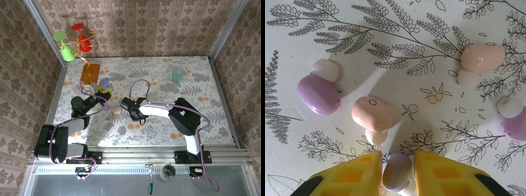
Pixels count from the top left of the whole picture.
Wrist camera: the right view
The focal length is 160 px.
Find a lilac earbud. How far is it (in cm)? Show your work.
Pixel: (397, 172)
Opposite edges: (382, 174), (410, 174)
Size in the image = 410 − 382 = 28 px
Actual size ≈ 1.6 cm
Depth = focal length × actual size / size in the image = 160 × 1.6 / 28 = 9.1 cm
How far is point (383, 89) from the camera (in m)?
0.089
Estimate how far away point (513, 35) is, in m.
0.092
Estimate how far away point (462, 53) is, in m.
0.086
